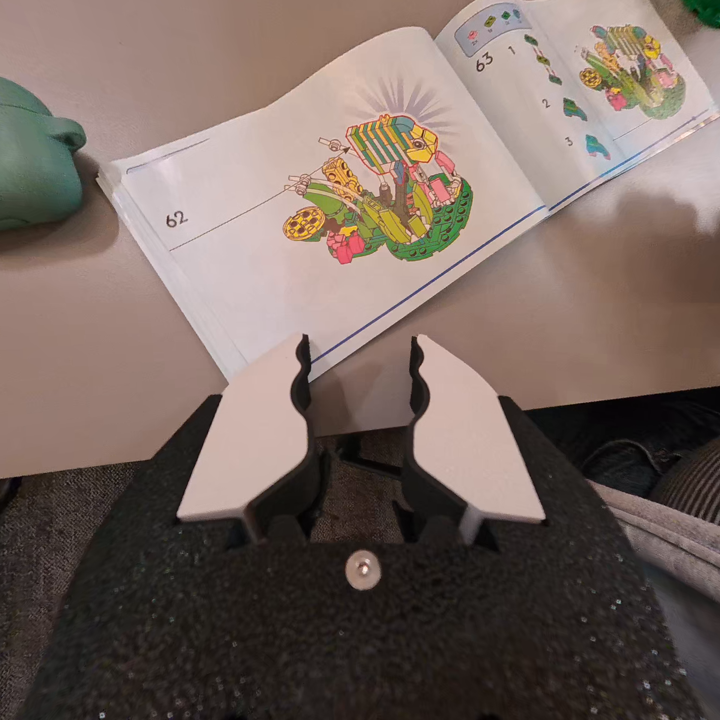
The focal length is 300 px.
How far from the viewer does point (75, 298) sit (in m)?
0.131

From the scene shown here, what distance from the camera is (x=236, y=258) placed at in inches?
5.72

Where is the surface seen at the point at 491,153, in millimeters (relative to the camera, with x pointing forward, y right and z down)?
(169, 73, -116)

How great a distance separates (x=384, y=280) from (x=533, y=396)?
0.342 feet

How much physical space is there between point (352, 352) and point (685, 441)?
323 millimetres

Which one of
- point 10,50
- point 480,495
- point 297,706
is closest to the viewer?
point 297,706

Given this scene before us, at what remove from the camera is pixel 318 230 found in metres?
0.154

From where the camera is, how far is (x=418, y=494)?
7.3cm

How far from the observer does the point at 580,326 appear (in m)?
0.178

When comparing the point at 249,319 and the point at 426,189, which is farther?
the point at 426,189

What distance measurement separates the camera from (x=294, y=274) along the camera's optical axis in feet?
0.490

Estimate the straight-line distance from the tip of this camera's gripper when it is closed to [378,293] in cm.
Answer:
2.9

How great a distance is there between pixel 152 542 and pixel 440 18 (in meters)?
0.291

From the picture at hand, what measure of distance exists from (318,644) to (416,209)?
0.174m

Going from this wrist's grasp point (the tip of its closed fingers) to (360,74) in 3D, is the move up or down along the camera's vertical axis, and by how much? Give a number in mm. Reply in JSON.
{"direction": "up", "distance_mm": 139}

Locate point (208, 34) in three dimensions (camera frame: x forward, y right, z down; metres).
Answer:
(0.157, -0.079, -0.169)

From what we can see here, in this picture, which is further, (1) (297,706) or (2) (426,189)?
(2) (426,189)

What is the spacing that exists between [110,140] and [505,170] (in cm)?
20.1

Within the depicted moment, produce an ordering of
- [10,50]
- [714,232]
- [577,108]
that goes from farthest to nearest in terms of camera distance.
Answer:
[714,232], [577,108], [10,50]

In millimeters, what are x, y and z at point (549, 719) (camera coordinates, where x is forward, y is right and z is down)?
(36, 23, 43)

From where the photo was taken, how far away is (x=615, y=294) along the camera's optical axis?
0.186 m

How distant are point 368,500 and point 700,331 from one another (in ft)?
2.522

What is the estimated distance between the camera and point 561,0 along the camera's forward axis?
0.679 ft

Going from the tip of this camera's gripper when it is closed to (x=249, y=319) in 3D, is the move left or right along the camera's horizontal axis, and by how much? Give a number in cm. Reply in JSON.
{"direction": "left", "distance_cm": 5.2}

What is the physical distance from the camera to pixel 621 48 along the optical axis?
0.213 meters

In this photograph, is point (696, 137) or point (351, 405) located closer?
point (351, 405)

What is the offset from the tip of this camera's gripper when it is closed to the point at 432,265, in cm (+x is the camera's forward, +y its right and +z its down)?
(1.8, 3.9, -4.1)
